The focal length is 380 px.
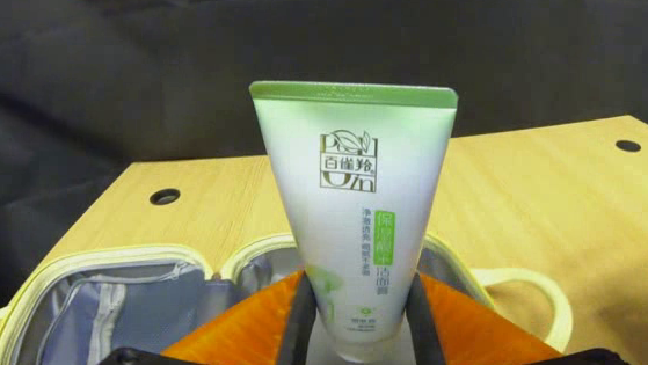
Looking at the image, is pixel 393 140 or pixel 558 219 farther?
pixel 558 219

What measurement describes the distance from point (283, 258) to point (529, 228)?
32.6 cm

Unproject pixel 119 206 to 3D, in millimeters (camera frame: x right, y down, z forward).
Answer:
(-371, 66, 607)

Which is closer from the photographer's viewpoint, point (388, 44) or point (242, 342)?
point (242, 342)

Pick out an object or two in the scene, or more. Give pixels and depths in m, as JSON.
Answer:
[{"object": "pale yellow case", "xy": [109, 307], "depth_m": 0.341}, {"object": "large white-and-green tube", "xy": [355, 203], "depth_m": 0.093}]

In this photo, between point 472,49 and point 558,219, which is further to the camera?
point 472,49

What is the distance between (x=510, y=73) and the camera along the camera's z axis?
23.32 inches

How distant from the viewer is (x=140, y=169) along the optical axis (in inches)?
28.77

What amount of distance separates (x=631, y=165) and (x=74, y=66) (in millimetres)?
1081

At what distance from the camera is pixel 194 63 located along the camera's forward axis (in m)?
0.584

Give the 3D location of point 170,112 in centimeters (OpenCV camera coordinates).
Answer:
(-29.4, -13.8, 65.3)

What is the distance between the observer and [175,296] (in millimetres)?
356

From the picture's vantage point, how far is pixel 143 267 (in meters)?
0.378

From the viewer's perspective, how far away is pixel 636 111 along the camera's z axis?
62.4 centimetres

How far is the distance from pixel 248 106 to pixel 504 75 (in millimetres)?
478

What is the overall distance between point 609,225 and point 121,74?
33.69 inches

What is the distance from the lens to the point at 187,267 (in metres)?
0.380

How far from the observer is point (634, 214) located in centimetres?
41.1
